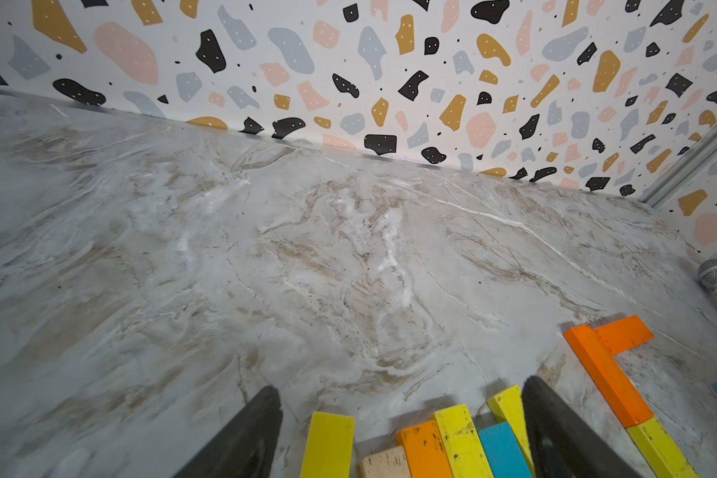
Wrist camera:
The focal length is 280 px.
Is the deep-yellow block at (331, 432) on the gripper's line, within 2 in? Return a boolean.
False
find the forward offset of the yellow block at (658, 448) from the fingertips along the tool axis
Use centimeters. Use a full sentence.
Ignoring sideways offset, the yellow block at (658, 448) is ahead of the fingertips along the gripper's pointing direction by 7.7 cm.
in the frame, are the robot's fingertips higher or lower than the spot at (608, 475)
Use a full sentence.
The robot's fingertips are higher in the frame.
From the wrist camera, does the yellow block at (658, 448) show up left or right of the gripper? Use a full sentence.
Relative to the end effector, the yellow block at (658, 448) falls on the right.
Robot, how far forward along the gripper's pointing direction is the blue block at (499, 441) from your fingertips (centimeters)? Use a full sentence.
The blue block at (499, 441) lies ahead of the gripper tips, along the gripper axis, by 6.0 cm.
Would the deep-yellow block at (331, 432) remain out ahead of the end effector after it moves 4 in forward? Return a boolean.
False
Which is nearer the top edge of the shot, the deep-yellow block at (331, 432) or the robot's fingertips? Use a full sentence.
The robot's fingertips are nearer the top of the shot than the deep-yellow block at (331, 432).
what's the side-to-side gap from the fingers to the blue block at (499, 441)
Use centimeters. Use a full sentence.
The lateral move that lines the hand up with the blue block at (499, 441) is 8.1 cm to the right.
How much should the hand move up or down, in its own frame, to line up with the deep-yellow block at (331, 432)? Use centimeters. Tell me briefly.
Move 10.1 cm down.
